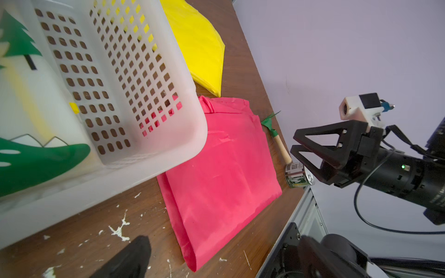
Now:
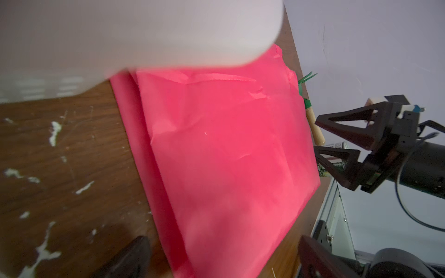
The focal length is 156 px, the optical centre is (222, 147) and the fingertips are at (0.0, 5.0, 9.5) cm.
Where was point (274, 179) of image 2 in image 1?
[236, 189]
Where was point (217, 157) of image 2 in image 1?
[198, 177]
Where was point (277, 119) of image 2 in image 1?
[236, 152]
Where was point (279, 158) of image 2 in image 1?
[240, 176]
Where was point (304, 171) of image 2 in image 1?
[260, 184]
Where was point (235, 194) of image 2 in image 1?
[210, 198]
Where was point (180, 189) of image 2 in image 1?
[180, 195]
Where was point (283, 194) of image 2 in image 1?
[243, 198]
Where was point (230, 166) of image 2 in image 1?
[206, 181]
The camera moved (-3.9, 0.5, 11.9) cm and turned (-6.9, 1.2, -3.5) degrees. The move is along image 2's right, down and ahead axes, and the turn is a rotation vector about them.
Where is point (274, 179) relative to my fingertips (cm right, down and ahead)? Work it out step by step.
In image 1: (236, 189)
Lens distortion: small
With the camera's turn undone = (236, 189) rotated by (6.9, -1.2, 3.5) degrees = (230, 170)
Disparity in x = 230 − 274 = -44 px
Pixels from centre = 230 − 222 = 8 px
Depth = (focal length × move right − pixels from centre × move ahead) ÷ disparity = (156 × (-3.9) − 8 × 11.9) ÷ (-44) = (-608.4 − 95.2) ÷ (-44) = -703.6 ÷ (-44) = 16.0 cm
Right of the camera ≈ 5.4 cm
Down from the camera ≈ 3.1 cm
Offset = (right, down, depth) − fingertips = (5.4, 3.1, 16.0) − (0.0, 5.0, 9.5) = (5.4, -1.9, 6.5) cm
Between the fingers? no
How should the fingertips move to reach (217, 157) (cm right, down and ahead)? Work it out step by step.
In image 1: (198, 177)
Lens distortion: small
With the camera's turn undone = (198, 177) rotated by (6.9, -1.2, 3.5) degrees = (194, 156)
Disparity in x = 194 − 217 = -23 px
Pixels from centre = 194 − 222 = -28 px
Depth = (focal length × move right − pixels from centre × move ahead) ÷ disparity = (156 × (-3.9) − (-28) × 11.9) ÷ (-23) = (-608.4 − (-333.2)) ÷ (-23) = -275.2 ÷ (-23) = 12.0 cm
Right of the camera = (x − centre x) × depth ÷ focal length = (217 − 222) × 12.0 ÷ 156 = -0.4 cm
Down from the camera = (y − centre y) × depth ÷ focal length = (157 − 147) × 12.0 ÷ 156 = 0.8 cm
Offset = (right, down, depth) − fingertips = (-0.4, 0.8, 12.0) − (0.0, 5.0, 9.5) = (-0.4, -4.2, 2.5) cm
Between the fingers? no
